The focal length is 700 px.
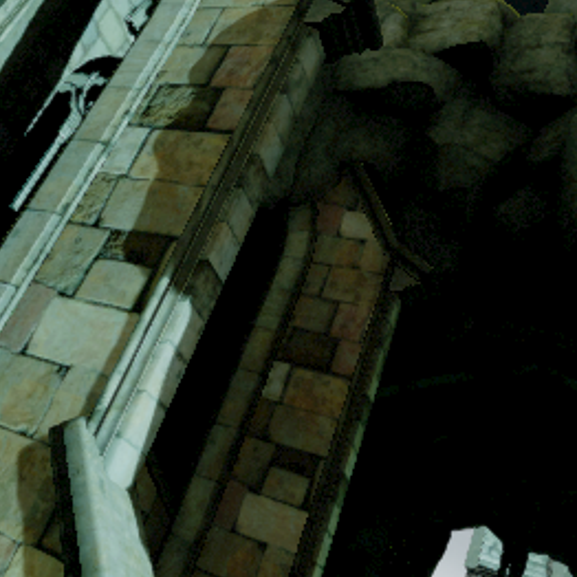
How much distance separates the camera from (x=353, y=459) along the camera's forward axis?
37.8ft

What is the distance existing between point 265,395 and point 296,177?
4.31 m

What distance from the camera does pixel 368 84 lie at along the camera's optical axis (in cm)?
1392

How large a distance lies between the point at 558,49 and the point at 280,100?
9.28m

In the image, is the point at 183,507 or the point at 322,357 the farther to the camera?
the point at 322,357

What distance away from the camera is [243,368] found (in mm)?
12232

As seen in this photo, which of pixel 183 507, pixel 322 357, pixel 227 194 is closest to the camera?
pixel 227 194

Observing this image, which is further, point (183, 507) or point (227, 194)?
point (183, 507)

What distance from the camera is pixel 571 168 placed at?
12.4 m

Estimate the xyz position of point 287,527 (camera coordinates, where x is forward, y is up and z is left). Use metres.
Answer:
(10.83, -3.35, 0.09)

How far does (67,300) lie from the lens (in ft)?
20.9

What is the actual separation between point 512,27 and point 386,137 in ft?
12.7

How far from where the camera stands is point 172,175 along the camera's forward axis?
22.5ft

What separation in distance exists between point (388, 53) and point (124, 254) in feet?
31.4

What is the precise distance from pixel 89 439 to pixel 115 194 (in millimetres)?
2547

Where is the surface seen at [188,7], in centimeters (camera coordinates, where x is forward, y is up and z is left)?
(828, 352, 126)

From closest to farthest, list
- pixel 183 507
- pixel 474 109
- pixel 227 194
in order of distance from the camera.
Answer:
pixel 227 194 → pixel 183 507 → pixel 474 109

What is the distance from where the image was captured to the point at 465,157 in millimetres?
13938

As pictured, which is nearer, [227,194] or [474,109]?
[227,194]

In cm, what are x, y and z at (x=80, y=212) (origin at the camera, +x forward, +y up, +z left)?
(694, 80, 213)

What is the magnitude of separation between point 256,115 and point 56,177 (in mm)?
2236

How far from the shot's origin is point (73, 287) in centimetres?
644

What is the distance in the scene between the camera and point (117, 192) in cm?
695
